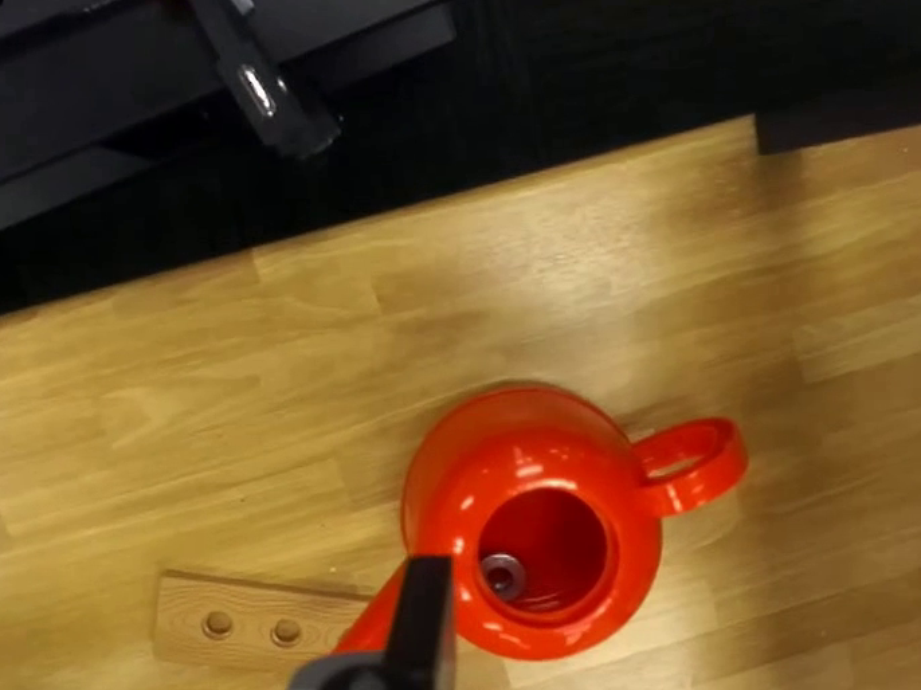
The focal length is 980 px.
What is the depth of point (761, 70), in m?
1.097
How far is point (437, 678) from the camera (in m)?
0.127
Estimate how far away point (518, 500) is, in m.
0.441
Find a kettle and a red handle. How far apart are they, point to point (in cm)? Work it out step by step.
Kettle: pixel (497, 462), depth ≈ 36.9 cm
Red handle: pixel (694, 462), depth ≈ 37.0 cm
Gap across the image ≈ 7.4 cm
Depth gap = 37.0 - 36.9 = 0.1 cm
Straight-line distance = √(gap across the image² + depth gap²) = √(7.4² + 0.1²) = 7.4 cm
